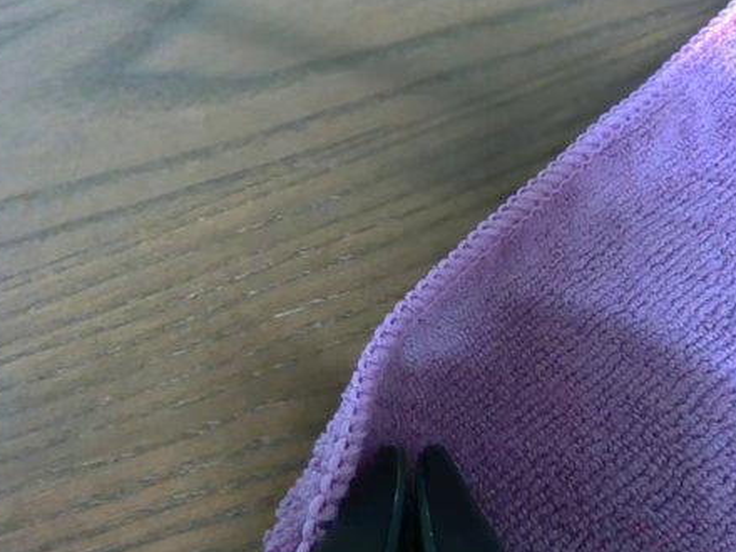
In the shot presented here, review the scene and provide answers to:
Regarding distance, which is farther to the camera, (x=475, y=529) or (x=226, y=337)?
(x=226, y=337)

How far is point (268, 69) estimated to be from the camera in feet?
0.50

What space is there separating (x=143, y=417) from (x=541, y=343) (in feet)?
0.28

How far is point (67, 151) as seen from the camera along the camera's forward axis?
6.21 inches

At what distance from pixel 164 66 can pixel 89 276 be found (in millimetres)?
67

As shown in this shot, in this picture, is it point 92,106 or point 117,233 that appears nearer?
point 117,233

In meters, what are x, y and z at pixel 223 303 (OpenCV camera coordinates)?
(-0.033, 0.006, 0.126)

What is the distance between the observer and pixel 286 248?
0.420ft

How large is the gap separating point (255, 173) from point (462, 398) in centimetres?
7.6

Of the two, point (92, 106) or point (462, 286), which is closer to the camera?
point (462, 286)

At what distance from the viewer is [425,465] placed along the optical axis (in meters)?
0.08

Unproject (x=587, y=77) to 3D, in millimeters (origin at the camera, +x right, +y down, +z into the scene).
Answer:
(53, -48, 128)

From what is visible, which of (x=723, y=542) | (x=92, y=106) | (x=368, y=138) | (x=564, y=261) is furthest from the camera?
(x=92, y=106)

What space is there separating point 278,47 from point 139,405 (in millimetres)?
102

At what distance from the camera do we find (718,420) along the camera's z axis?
0.303 ft

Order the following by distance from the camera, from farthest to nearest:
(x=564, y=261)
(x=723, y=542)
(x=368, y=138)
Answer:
(x=368, y=138)
(x=564, y=261)
(x=723, y=542)

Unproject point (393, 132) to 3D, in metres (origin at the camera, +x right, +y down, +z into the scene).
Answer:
(0.007, -0.035, 0.135)

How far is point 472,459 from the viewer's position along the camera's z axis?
0.10 metres

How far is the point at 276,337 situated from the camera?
0.12m

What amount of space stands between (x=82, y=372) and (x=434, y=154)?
0.10 m

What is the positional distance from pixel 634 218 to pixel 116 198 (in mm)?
127

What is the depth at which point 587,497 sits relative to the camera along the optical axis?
0.10 m

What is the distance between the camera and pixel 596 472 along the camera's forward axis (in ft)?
0.31
